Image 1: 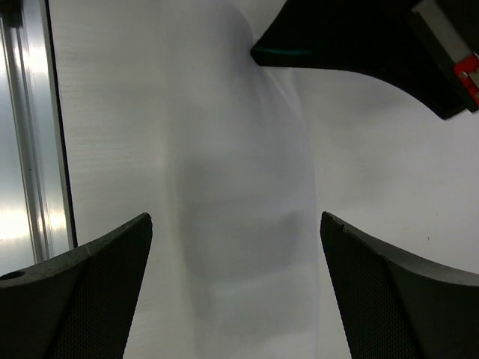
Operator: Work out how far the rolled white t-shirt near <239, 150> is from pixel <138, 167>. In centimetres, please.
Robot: 7.2
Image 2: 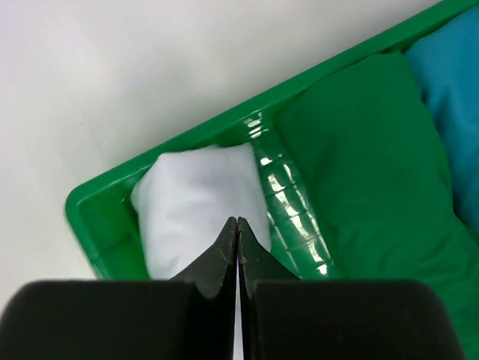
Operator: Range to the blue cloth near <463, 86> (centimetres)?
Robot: 21.9
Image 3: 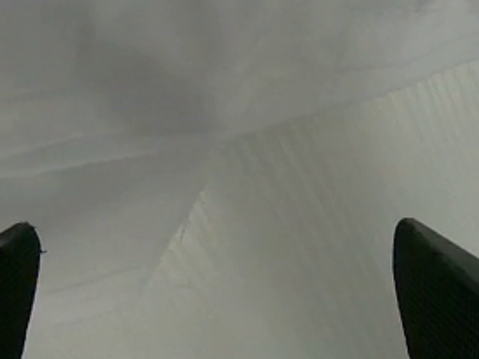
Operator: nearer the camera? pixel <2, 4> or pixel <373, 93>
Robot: pixel <2, 4>
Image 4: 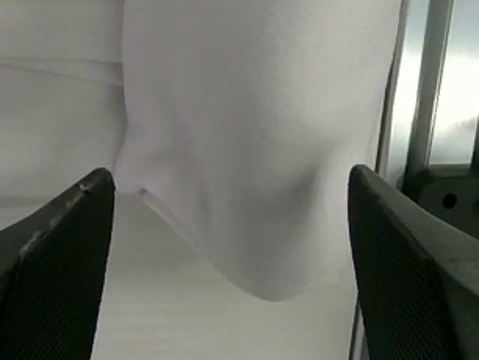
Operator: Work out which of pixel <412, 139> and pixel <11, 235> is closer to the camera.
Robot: pixel <11, 235>
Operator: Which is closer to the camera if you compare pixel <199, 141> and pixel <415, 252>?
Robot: pixel <415, 252>
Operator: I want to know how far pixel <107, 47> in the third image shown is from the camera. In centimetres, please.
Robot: 21.2
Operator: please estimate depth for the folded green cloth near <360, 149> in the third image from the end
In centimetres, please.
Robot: 21.3
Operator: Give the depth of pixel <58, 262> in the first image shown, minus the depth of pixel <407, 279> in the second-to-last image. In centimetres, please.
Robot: -5.5
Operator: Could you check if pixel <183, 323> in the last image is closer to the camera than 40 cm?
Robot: Yes.
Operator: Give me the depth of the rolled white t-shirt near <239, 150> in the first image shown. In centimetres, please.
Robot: 21.4
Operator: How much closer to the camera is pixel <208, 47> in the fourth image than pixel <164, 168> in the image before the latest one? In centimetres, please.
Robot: 7.8
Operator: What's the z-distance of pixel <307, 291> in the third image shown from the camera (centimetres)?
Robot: 26.6
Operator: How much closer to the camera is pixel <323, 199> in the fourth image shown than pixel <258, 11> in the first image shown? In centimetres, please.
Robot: 4.4
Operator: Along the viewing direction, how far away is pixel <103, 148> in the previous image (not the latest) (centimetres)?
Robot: 22.5
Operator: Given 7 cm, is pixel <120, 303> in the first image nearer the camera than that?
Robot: No.
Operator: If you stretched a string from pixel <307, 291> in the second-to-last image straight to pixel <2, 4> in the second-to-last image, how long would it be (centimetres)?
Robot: 15.1
